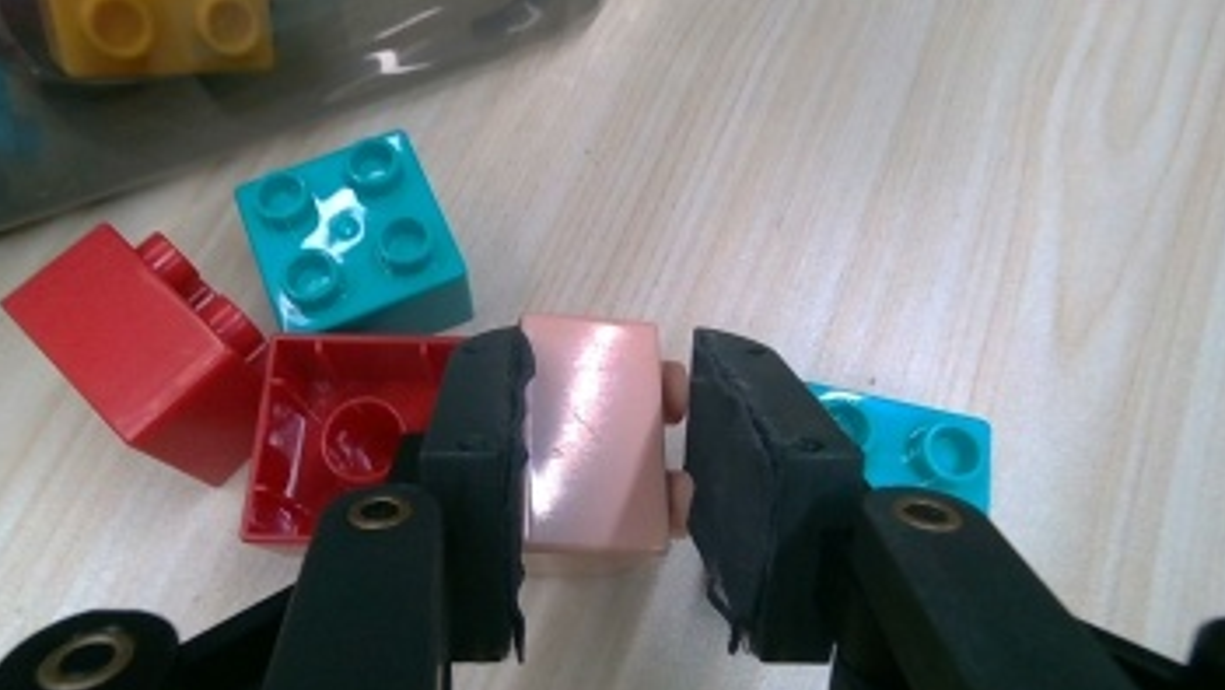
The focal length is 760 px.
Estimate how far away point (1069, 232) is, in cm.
15.1
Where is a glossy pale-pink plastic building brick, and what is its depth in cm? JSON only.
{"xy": [593, 439], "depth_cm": 9.7}
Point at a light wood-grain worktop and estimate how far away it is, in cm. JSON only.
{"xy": [939, 162], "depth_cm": 15.6}
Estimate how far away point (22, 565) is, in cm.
12.8
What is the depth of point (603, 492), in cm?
9.4
